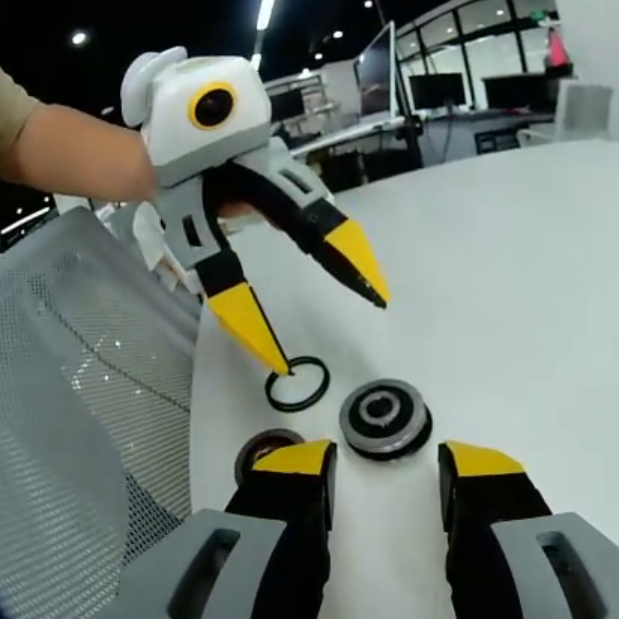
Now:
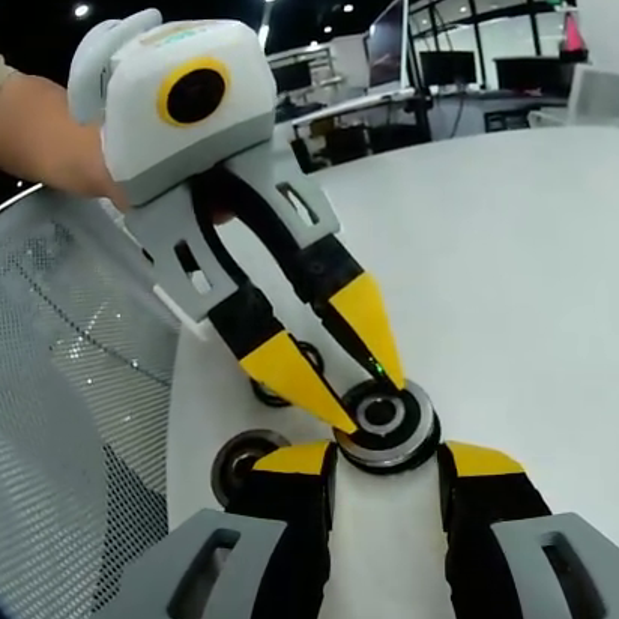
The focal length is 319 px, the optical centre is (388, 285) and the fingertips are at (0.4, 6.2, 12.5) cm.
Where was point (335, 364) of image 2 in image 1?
[341, 374]
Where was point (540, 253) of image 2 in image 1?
[524, 266]
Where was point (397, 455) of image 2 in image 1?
[395, 442]
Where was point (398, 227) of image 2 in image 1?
[394, 250]
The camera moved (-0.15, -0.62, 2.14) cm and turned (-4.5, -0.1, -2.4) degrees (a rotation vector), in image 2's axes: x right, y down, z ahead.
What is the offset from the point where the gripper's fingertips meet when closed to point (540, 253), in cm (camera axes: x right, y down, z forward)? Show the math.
Same point in image 1: (524, 266)
Lens distortion: too large to triangulate
Estimated depth ≈ 23.1 cm
Right of the camera ≈ 12.0 cm
Down from the camera ≈ -2.6 cm
Offset = (right, down, depth) - fingertips = (12.0, -2.6, 23.1) - (0.4, 6.2, 12.5) = (11.6, -8.8, 10.6) cm
Between the fingers? no
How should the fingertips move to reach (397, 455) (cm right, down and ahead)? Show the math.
Same point in image 1: (395, 442)
Lens distortion: large, but it mostly cancels out here
Corrected for the turn = (395, 442) rotated by (4.5, 0.1, 2.4) degrees = (389, 412)
Parallax in y = 412 - 455 = -43 px
Pixels from centre = 412 - 285 = 127 px
Depth = (focal length · move down - pixels from centre · move ahead) / parallax = (319 · (-0.62) - 127 · 2.14) / (-43) = (-197.78 - 271.78) / (-43) = -469.56 / (-43) = 10.9 cm
Right of the camera ≈ 0.4 cm
Down from the camera ≈ 6.5 cm
Offset = (right, down, depth) - fingertips = (0.4, 6.5, 10.9) - (0.4, 6.2, 12.5) = (0.0, 0.3, -1.6) cm
Between the fingers? yes
